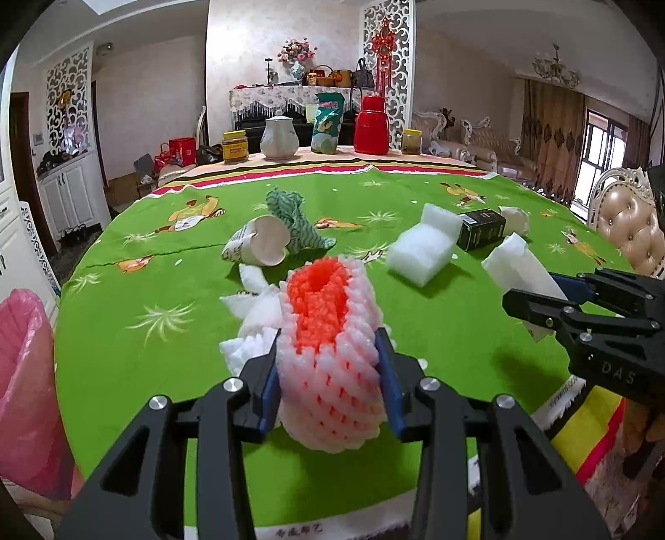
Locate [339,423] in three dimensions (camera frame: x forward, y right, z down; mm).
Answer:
(94, 3, 64)

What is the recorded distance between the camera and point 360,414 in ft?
0.314

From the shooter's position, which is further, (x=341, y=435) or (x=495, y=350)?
(x=495, y=350)

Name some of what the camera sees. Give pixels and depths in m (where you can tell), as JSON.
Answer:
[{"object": "foam fruit net", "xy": [328, 332]}, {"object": "green tablecloth", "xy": [164, 332], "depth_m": 0.190}]

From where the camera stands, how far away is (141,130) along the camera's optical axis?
2542 mm

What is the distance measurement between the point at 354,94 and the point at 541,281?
9.637 ft

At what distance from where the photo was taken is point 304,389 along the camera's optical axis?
9.2 cm

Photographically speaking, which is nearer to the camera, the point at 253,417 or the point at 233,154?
the point at 253,417

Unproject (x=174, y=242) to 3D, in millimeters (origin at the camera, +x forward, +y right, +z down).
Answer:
(326, -229, -41)

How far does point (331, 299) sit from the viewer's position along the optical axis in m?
0.116

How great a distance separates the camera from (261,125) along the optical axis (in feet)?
6.902

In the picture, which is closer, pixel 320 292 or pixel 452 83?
pixel 320 292

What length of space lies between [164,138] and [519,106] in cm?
651.3

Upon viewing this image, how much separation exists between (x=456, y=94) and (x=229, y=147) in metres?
4.029

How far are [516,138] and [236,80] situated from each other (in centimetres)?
511.4

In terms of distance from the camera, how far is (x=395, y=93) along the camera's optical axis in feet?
7.177

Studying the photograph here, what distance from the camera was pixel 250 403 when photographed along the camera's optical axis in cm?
7.2

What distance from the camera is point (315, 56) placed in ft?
7.061
